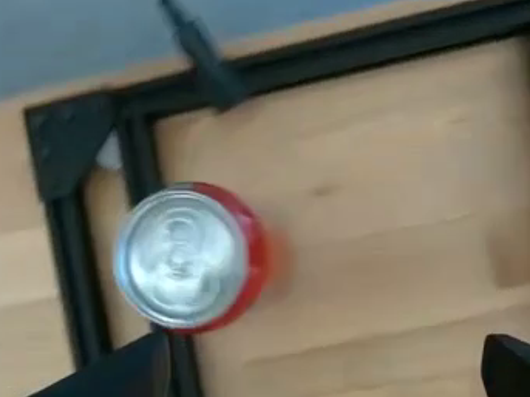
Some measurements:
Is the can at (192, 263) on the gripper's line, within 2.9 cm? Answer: no
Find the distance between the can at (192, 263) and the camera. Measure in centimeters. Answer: 19.7
